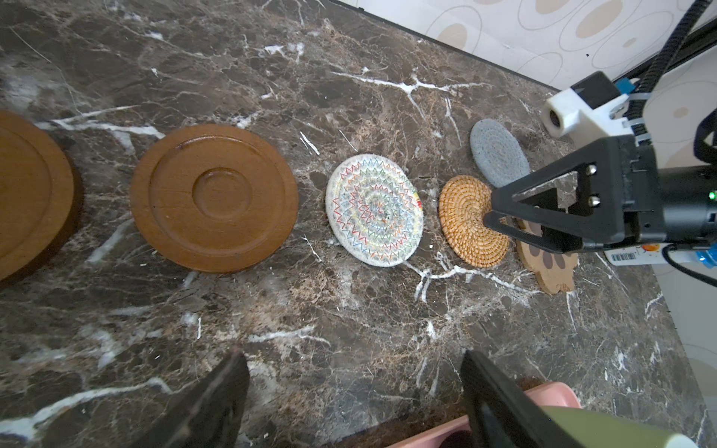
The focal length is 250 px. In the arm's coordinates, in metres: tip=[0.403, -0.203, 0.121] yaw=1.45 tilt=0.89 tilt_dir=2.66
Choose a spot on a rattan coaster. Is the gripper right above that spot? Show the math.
Rattan coaster: at (465, 221)
Where the gripper would land: (294, 347)
Error right in the image: about 0.183 m
Error up in the image: about 0.116 m
Image right, in the arm's axes = (cos(yaw), sin(yaw)) = (cos(1.45), sin(1.45)) = (0.121, 0.993)
Image up, in the arm's axes = (-sin(yaw), cos(yaw)) = (-0.993, 0.121)
Move = error right * image right + error up * image up = 0.183 * (0.121, 0.993) + 0.116 * (-0.993, 0.121) = (-0.093, 0.196) m
New position = tip + move = (0.403, -0.203) + (-0.093, 0.196) = (0.310, -0.007) m
Length of the move = sqrt((-0.093)^2 + 0.196^2) = 0.217 m
Lined up (within 0.02 m)? 0.217 >= 0.02, so no
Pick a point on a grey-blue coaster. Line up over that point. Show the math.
Grey-blue coaster: at (499, 153)
Where the gripper would land: (294, 347)
Error right in the image: about 0.264 m
Error up in the image: about 0.221 m
Image right, in the arm's axes = (cos(yaw), sin(yaw)) = (cos(1.45), sin(1.45)) = (0.121, 0.993)
Image up, in the arm's axes = (-sin(yaw), cos(yaw)) = (-0.993, 0.121)
Move = error right * image right + error up * image up = 0.264 * (0.121, 0.993) + 0.221 * (-0.993, 0.121) = (-0.188, 0.289) m
New position = tip + move = (0.403, -0.203) + (-0.188, 0.289) = (0.215, 0.086) m
Length of the move = sqrt((-0.188)^2 + 0.289^2) = 0.345 m
Lined up before moving (within 0.02 m)? 0.345 >= 0.02, so no
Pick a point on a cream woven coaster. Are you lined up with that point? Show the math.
Cream woven coaster: at (374, 211)
Where the gripper would land: (294, 347)
Error right in the image: about 0.065 m
Error up in the image: about 0.109 m
Image right, in the arm's axes = (cos(yaw), sin(yaw)) = (cos(1.45), sin(1.45)) = (0.121, 0.993)
Image up, in the arm's axes = (-sin(yaw), cos(yaw)) = (-0.993, 0.121)
Move = error right * image right + error up * image up = 0.065 * (0.121, 0.993) + 0.109 * (-0.993, 0.121) = (-0.100, 0.078) m
New position = tip + move = (0.403, -0.203) + (-0.100, 0.078) = (0.303, -0.125) m
Length of the move = sqrt((-0.100)^2 + 0.078^2) = 0.127 m
Lined up (within 0.02 m)? 0.127 >= 0.02, so no
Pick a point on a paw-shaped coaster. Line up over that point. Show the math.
Paw-shaped coaster: at (551, 267)
Where the gripper would land: (294, 347)
Error right in the image: about 0.325 m
Error up in the image: about 0.077 m
Image right, in the arm's axes = (cos(yaw), sin(yaw)) = (cos(1.45), sin(1.45)) = (0.121, 0.993)
Image up, in the arm's axes = (-sin(yaw), cos(yaw)) = (-0.993, 0.121)
Move = error right * image right + error up * image up = 0.325 * (0.121, 0.993) + 0.077 * (-0.993, 0.121) = (-0.037, 0.332) m
New position = tip + move = (0.403, -0.203) + (-0.037, 0.332) = (0.366, 0.129) m
Length of the move = sqrt((-0.037)^2 + 0.332^2) = 0.334 m
Lined up before moving (within 0.02 m)? 0.334 >= 0.02, so no
